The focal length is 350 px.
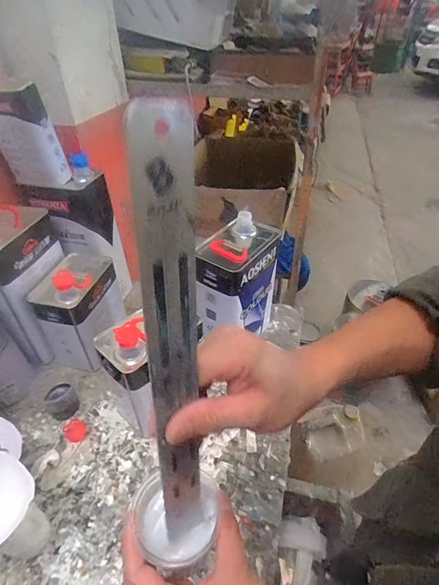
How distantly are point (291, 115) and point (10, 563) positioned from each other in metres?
2.544

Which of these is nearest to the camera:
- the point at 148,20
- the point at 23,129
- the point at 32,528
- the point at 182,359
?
the point at 182,359

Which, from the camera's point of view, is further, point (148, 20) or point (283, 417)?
point (148, 20)

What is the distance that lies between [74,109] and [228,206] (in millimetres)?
493

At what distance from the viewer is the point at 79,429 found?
0.652 metres

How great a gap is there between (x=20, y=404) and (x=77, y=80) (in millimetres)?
665

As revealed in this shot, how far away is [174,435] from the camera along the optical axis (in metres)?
0.212

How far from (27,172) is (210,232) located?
21.88 inches

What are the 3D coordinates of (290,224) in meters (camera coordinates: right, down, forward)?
(0.231, -0.219, 1.146)

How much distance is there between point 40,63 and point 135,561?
80.5cm

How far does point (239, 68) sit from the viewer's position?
0.920m

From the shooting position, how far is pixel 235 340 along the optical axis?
234 millimetres

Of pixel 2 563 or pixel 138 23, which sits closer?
pixel 2 563

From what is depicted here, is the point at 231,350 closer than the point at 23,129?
Yes

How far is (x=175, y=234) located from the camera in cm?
16.9

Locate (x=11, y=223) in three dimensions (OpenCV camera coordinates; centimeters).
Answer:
(-39.5, -13.1, 67.1)

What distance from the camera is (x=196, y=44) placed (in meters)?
0.926

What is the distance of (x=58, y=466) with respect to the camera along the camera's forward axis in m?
0.606

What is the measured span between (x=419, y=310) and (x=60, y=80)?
0.759 m

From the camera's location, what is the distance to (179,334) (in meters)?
0.196

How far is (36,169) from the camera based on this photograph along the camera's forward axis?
0.690 metres

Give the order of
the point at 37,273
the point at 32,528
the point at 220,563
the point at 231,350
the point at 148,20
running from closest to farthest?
the point at 231,350
the point at 220,563
the point at 32,528
the point at 37,273
the point at 148,20

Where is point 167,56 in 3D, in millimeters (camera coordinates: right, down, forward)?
(-132, -602, 902)
